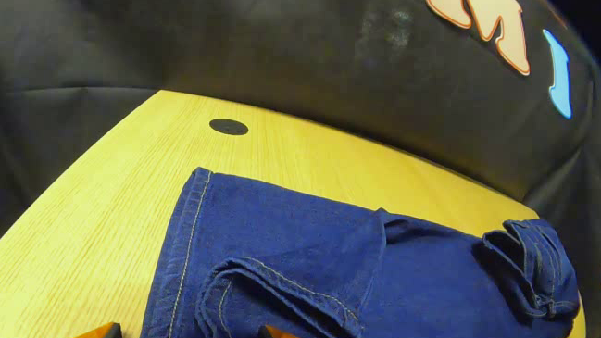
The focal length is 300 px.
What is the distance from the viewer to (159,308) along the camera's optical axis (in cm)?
12.5

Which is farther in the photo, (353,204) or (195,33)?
(195,33)

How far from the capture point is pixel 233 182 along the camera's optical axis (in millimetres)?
255

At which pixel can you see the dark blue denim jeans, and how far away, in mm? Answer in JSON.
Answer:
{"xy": [285, 285], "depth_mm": 158}

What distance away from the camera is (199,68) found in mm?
440

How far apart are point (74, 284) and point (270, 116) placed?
16.21 inches

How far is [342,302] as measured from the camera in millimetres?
171

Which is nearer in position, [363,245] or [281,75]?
[363,245]

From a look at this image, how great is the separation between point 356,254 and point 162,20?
17.78 inches

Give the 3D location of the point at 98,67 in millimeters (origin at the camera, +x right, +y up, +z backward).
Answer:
(-314, 217, -392)

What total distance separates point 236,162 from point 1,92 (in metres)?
0.488

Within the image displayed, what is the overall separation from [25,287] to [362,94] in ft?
1.718

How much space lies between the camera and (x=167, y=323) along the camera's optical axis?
4.66 inches

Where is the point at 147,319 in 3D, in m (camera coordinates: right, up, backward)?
(-0.073, -0.087, -0.117)

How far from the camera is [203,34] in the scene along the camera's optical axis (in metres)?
0.410

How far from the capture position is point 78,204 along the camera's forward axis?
0.172m

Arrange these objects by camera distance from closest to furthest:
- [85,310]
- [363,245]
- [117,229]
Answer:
1. [85,310]
2. [117,229]
3. [363,245]

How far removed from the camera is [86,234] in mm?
152
